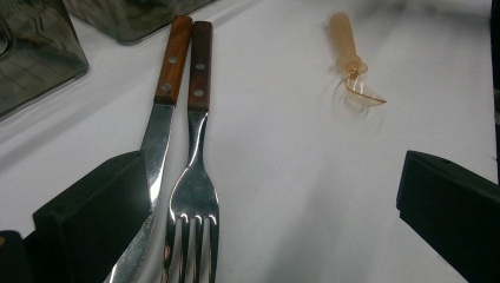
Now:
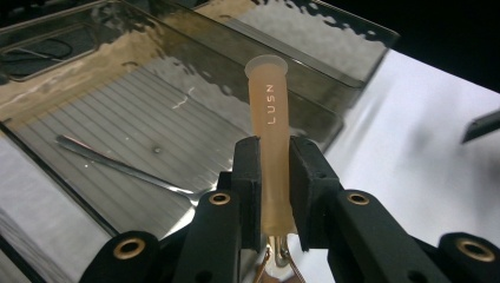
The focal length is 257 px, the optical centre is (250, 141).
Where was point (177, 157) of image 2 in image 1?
out of view
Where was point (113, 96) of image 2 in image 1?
out of view
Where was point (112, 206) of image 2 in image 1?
out of view
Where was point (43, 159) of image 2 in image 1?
out of view
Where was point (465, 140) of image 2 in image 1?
out of view
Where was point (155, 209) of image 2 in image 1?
out of view
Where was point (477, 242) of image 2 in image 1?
on the gripper
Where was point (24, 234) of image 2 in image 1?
out of view
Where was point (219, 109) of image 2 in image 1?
out of view
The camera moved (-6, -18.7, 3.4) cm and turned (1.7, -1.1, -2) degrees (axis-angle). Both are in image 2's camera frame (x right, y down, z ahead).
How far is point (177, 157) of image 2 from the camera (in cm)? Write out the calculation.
Same point in image 1: out of view, so can't triangulate
Depth by eye ≈ 23.8 cm
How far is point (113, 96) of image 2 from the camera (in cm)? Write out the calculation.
Same point in image 1: out of view, so can't triangulate
Depth by eye ≈ 27.4 cm
